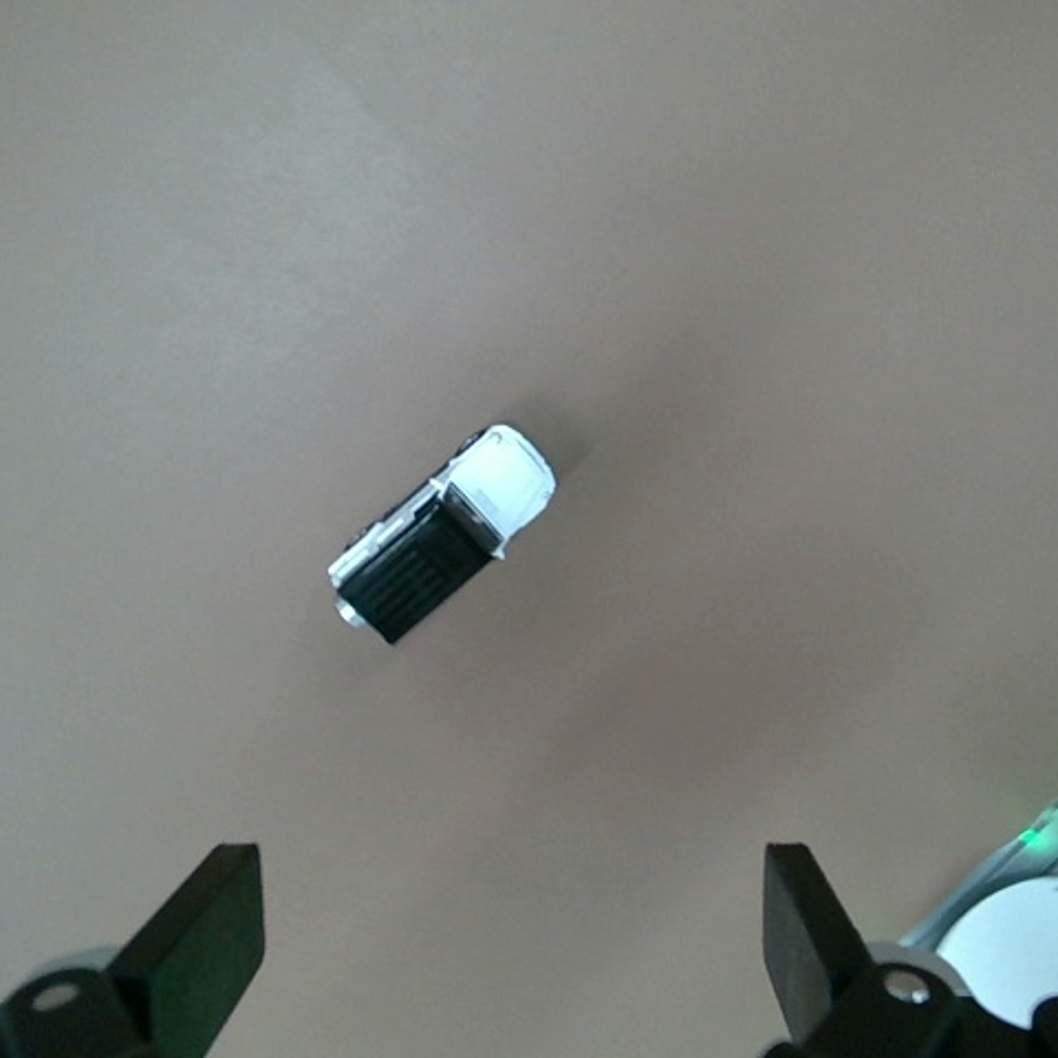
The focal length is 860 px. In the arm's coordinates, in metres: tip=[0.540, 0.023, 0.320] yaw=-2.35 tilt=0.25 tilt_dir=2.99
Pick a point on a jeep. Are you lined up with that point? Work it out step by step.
Jeep: pixel (444, 536)
Spot straight below the gripper: (462, 504)
Gap right in the image ≈ -0.010 m
Gap up in the image ≈ -0.014 m
Image right, in the arm's axes = (cos(yaw), sin(yaw)) = (cos(-2.35), sin(-2.35)) = (-0.703, -0.711)
Image up, in the arm's axes = (-sin(yaw), cos(yaw)) = (0.711, -0.703)
Move = gap right × image right + gap up × image up = -0.010 × (-0.703, -0.711) + (-0.014) × (0.711, -0.703) = (-0.003, 0.017) m
New position = tip + move = (0.540, 0.023) + (-0.003, 0.017) = (0.537, 0.040) m
Length of the move = √((-0.003)² + 0.017²) = 0.017 m
Lined up (within 0.02 m)? 0.017 < 0.02, so yes
